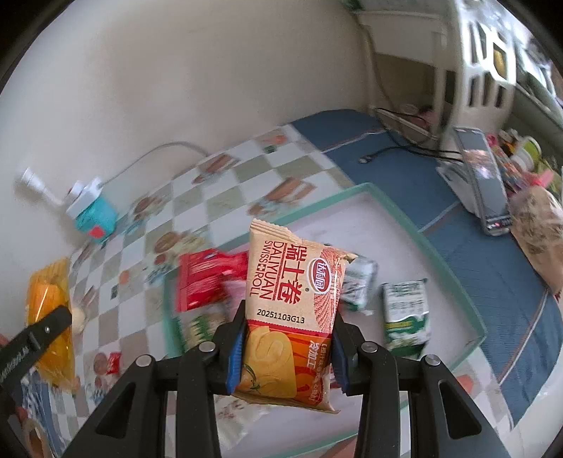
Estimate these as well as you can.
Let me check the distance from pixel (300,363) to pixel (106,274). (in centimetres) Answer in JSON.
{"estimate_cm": 42.9}
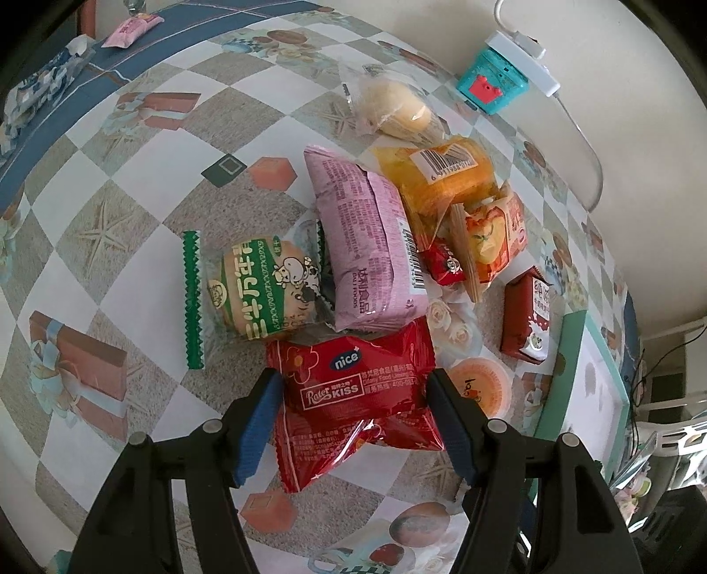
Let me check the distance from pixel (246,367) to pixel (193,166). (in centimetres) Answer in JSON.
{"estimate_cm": 13.2}
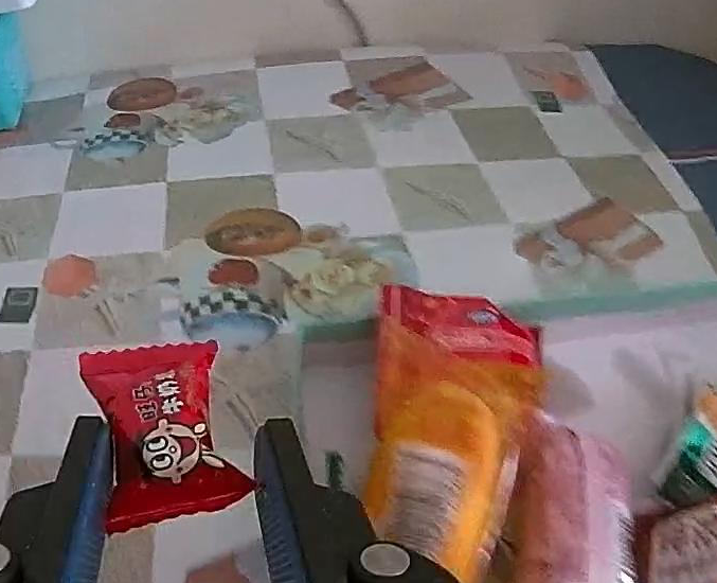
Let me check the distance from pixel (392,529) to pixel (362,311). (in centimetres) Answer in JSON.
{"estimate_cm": 15.5}
